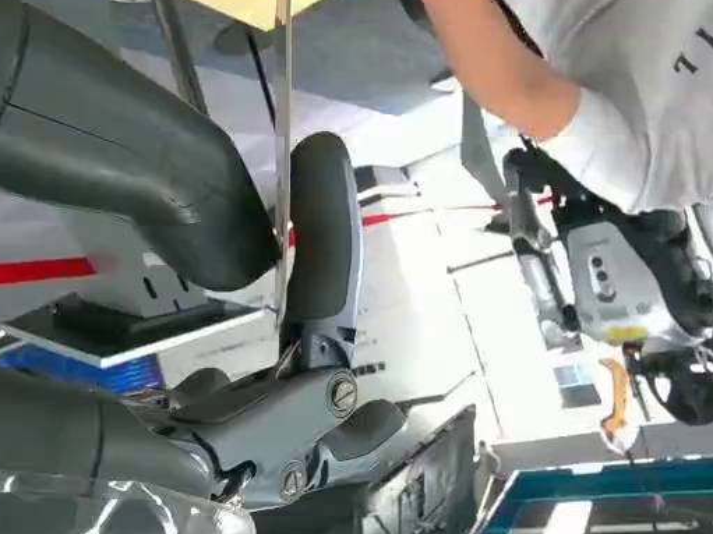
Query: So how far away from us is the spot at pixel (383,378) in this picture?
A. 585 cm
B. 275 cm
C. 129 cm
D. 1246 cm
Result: A. 585 cm
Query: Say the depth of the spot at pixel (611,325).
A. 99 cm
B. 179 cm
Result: B. 179 cm
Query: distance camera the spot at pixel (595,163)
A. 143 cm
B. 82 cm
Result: B. 82 cm
